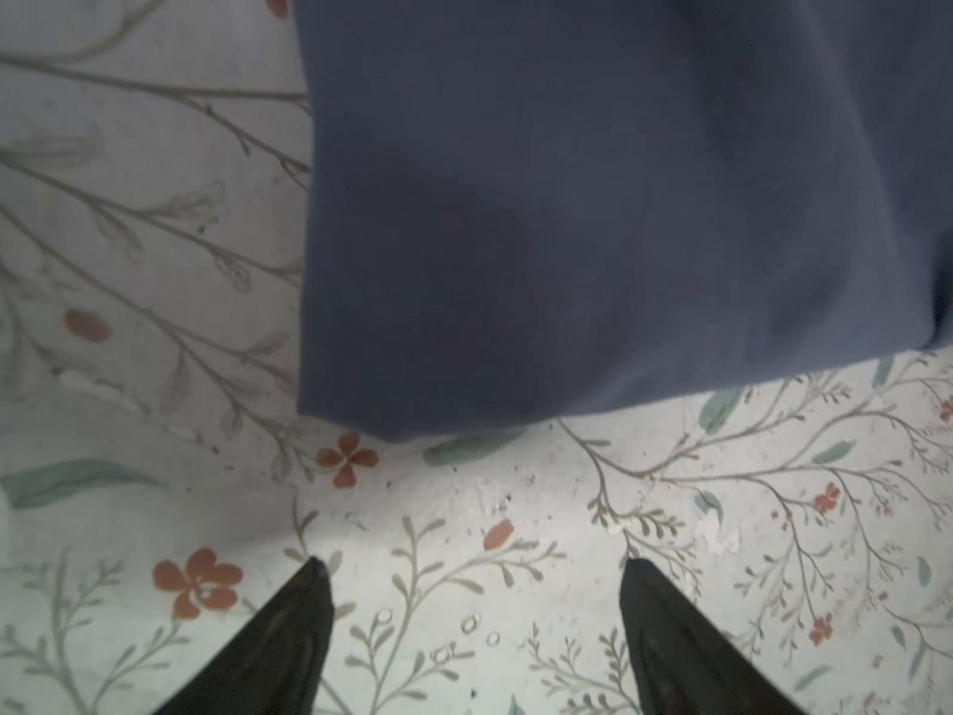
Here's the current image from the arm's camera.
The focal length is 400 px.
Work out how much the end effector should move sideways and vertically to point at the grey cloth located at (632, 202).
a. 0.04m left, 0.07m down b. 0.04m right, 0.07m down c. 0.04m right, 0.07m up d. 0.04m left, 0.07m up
c
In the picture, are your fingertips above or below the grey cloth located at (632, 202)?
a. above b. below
b
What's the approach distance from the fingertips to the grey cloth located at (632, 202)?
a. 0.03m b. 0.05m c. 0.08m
b
